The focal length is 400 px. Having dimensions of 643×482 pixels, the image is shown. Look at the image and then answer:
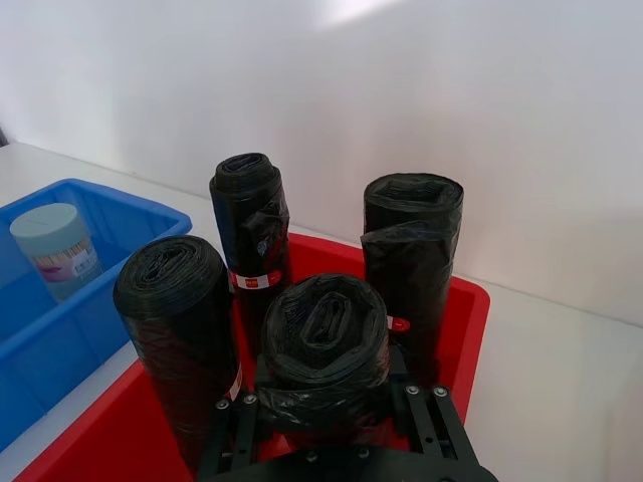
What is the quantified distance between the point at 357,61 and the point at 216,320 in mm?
255

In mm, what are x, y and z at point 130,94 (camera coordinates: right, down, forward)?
(-228, -177, 472)

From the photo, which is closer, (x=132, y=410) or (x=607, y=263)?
(x=132, y=410)

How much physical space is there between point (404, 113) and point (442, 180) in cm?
15.4

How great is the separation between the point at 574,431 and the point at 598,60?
0.785ft

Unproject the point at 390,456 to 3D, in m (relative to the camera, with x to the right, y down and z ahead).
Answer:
(0.020, 0.060, 0.110)

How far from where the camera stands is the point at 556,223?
0.32m

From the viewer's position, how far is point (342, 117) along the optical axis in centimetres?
35.7

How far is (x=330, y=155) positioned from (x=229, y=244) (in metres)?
0.19

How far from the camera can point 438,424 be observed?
0.13 meters

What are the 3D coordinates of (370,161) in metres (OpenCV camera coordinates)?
(0.047, -0.075, 0.367)

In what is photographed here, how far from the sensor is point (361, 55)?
1.045 ft

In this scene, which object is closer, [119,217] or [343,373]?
[343,373]

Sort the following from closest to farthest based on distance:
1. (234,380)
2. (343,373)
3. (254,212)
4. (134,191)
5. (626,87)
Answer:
(343,373), (234,380), (254,212), (626,87), (134,191)

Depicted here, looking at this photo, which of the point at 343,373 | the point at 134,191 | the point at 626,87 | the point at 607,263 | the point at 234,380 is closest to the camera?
the point at 343,373

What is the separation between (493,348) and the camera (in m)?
0.31

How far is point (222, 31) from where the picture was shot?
0.37 meters

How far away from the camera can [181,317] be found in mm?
141

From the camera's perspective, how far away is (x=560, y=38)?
25.1cm

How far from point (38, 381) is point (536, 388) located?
345 mm

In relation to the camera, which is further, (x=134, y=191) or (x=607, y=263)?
(x=134, y=191)

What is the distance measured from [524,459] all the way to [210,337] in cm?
21.7

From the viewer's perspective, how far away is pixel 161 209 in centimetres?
35.6
